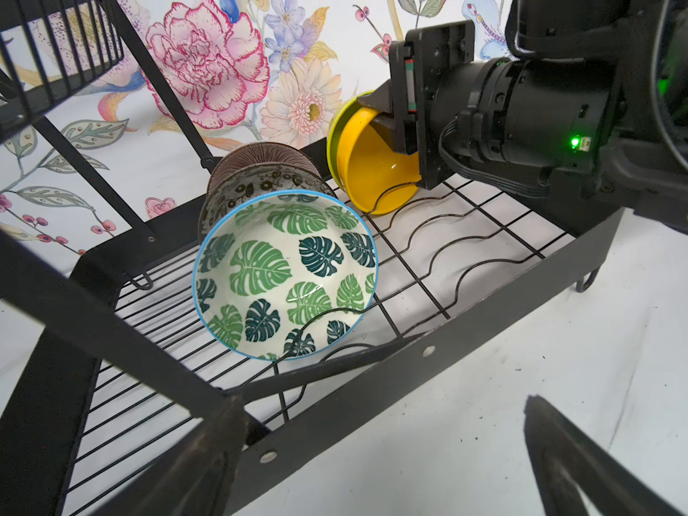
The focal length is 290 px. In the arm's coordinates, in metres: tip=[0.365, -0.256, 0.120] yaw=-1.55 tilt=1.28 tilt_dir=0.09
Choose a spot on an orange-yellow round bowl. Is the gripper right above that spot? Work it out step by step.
Orange-yellow round bowl: pixel (377, 179)
Going straight down, the gripper lands at: (423, 486)
Offset right in the picture ≈ -0.018 m
Offset up in the picture ≈ 0.244 m
Picture right, in the arm's axes = (cos(yaw), sin(yaw)) = (cos(-1.55), sin(-1.55)) = (0.021, -1.000)
Picture up, in the arm's axes = (-sin(yaw), cos(yaw)) = (1.000, 0.021)
Move = offset right × picture right + offset up × picture up = -0.018 × (0.021, -1.000) + 0.244 × (1.000, 0.021) = (0.244, 0.023) m
Goal = tip + move = (0.365, -0.256) + (0.244, 0.023) = (0.609, -0.233) m
Length of the move = √(0.244² + 0.023²) = 0.245 m
Lined up (within 0.02 m)? 0.245 ≥ 0.02, so no
